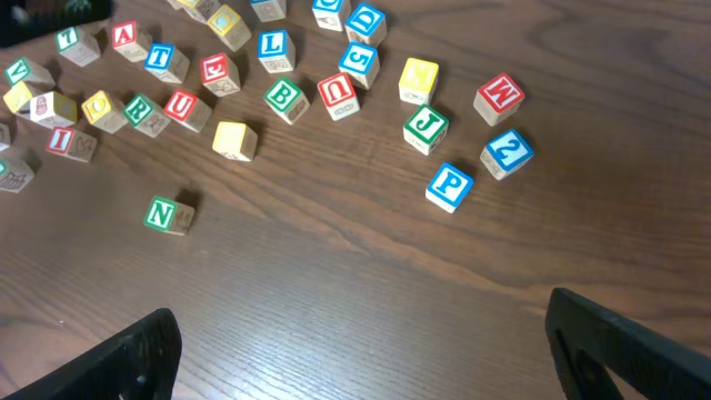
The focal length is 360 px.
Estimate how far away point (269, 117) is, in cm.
38.6
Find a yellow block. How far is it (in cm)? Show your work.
Location: (418, 79)
Edge pixels: (403, 71), (436, 79)
Size in pixels = sqrt((436 - 403)^2 + (79 - 71)^2) = 34 px
Actual size ≈ 3.1 cm
Depth = focal length * actual size / size in pixels = 360 * 3.1 / 34 = 32.8 cm
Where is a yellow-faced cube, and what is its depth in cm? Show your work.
Location: (236, 138)
Edge pixels: (215, 138), (256, 144)
Size in pixels = sqrt((256 - 215)^2 + (144 - 138)^2) = 41 px
Actual size ≈ 4.0 cm
Depth = focal length * actual size / size in pixels = 360 * 4.0 / 41 = 35.1 cm
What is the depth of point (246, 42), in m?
0.412
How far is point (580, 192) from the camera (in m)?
0.318
